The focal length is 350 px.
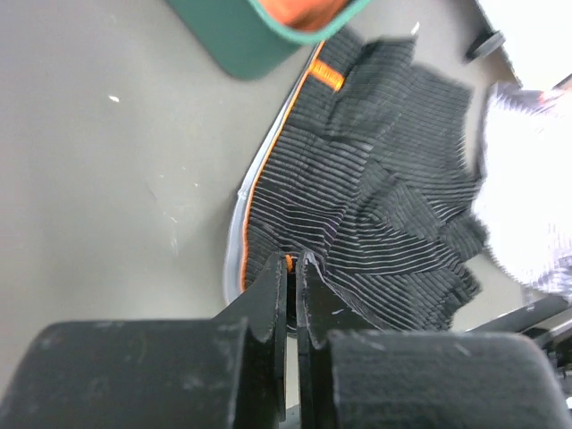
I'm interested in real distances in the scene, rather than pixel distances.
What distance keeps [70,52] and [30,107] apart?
0.127 ft

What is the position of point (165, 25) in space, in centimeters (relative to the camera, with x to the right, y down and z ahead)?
(-8.0, -12.1, 22.1)

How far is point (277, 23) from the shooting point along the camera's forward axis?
0.162 metres

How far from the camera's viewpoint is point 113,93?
0.677 feet

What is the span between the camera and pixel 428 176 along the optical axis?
326mm

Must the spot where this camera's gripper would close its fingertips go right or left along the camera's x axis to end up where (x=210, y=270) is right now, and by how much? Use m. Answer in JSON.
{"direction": "left", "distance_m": 0.054}

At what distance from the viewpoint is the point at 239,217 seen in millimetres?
240

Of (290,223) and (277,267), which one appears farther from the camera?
(290,223)

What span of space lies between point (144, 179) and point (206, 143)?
0.046 m

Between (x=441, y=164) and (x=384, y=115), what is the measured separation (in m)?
0.080

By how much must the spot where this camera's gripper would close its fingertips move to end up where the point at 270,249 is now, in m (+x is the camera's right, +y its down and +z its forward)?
(-0.015, 0.005, 0.097)

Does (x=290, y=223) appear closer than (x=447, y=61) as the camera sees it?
Yes

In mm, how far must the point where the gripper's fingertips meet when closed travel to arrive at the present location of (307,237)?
110

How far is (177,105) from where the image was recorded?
22.3 cm

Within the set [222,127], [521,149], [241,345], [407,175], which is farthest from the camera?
[521,149]

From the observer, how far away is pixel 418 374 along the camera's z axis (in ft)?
0.101

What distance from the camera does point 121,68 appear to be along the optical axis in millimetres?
209

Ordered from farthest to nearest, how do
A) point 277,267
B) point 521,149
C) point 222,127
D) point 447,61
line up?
point 521,149
point 447,61
point 222,127
point 277,267

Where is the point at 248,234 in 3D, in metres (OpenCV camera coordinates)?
(-0.029, 0.013, 0.241)

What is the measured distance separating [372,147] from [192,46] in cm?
15.8

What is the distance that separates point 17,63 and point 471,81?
381 millimetres

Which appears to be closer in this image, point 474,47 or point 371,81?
point 371,81

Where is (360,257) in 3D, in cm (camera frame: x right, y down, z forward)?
(5.7, 3.5, 28.6)

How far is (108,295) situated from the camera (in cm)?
20.4

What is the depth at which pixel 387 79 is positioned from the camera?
29.6 cm

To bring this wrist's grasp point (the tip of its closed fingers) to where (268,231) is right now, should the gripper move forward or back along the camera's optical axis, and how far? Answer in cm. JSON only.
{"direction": "forward", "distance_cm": 9.8}

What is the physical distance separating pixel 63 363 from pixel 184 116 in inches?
8.41
